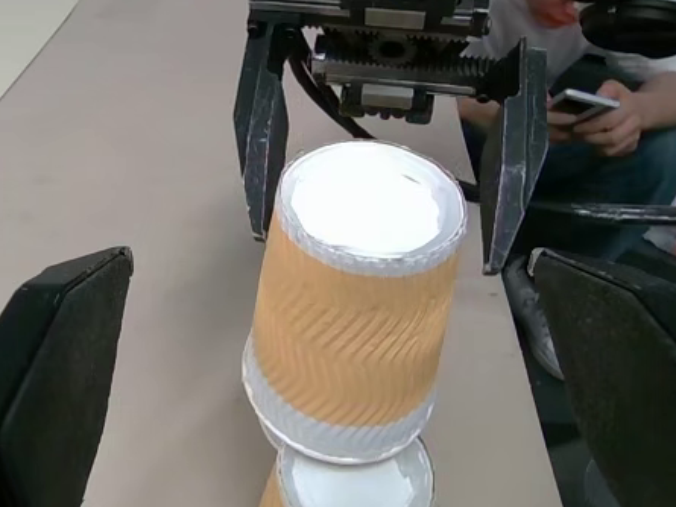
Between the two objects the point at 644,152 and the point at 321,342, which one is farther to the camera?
the point at 644,152

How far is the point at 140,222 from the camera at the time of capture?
377mm

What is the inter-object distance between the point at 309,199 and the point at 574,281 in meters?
0.082

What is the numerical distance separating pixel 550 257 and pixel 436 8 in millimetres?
108

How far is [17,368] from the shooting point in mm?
62

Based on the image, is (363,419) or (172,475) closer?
(363,419)

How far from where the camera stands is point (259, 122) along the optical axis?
19.6 centimetres

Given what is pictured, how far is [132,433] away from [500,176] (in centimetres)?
19.9

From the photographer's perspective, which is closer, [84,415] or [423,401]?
[84,415]

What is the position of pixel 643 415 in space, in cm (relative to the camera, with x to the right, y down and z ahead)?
(3.7, 2.0, 7.7)

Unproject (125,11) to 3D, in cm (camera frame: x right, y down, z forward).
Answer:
(-21.7, -25.0, 58.8)

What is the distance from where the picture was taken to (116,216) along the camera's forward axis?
379 millimetres

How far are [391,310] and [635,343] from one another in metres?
0.084

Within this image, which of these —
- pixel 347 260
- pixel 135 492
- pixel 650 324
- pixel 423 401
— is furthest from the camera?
pixel 135 492

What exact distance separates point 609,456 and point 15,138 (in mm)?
452

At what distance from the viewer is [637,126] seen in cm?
86.3

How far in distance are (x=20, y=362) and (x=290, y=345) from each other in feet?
0.370

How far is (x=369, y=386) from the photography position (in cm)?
17.4

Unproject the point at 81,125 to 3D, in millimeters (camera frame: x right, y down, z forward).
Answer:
(-198, -100, 445)

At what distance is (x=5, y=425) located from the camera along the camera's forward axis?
58mm

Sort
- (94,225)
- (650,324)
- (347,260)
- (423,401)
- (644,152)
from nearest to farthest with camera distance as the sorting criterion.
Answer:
(650,324) → (347,260) → (423,401) → (94,225) → (644,152)

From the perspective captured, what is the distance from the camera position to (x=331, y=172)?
0.169 m

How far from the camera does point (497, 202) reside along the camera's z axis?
0.182 meters
